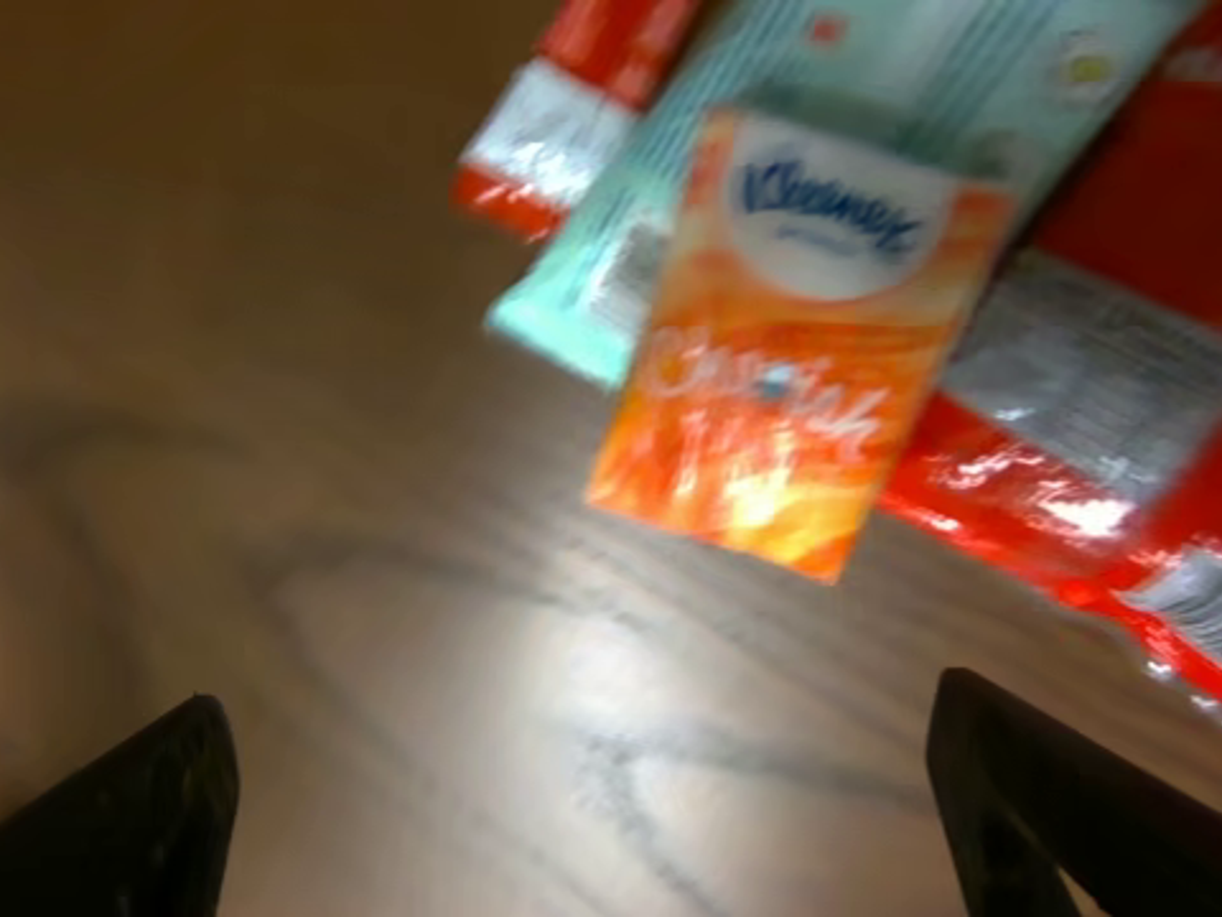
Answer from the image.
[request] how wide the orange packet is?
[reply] 4.7 cm
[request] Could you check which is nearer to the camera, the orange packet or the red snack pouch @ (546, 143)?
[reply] the orange packet
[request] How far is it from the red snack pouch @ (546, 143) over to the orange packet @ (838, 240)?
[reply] 7.6 cm
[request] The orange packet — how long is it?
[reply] 7.1 cm
